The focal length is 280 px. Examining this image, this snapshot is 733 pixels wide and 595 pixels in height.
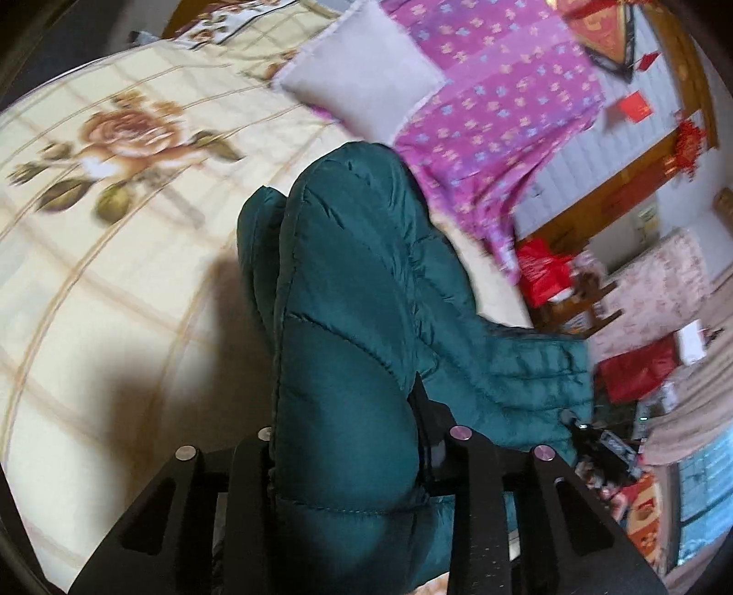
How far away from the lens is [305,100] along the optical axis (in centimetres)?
58.4

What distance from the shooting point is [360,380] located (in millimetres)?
78

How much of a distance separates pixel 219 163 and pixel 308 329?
1.058ft

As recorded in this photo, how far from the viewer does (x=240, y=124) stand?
0.35 metres

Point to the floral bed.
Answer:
(115, 256)

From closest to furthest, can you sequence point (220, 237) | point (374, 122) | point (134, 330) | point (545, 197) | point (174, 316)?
point (134, 330)
point (174, 316)
point (220, 237)
point (374, 122)
point (545, 197)

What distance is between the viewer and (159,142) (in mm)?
229

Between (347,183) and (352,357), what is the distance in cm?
8.8

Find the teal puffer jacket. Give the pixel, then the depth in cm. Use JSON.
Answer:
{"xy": [348, 293], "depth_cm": 9.5}

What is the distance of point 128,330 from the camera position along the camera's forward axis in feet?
0.49

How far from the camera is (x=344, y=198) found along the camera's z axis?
4.75 inches

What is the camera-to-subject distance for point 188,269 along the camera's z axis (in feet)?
0.68

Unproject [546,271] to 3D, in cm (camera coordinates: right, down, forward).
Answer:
(93.9, -18.5, 125.1)

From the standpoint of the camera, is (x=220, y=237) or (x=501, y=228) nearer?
(x=220, y=237)

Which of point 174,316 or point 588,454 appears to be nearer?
point 174,316

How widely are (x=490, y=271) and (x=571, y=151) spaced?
2.860 feet

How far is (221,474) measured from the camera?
2.51 inches

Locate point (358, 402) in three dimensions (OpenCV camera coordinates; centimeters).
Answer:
(-0.2, 2.6, 7.3)
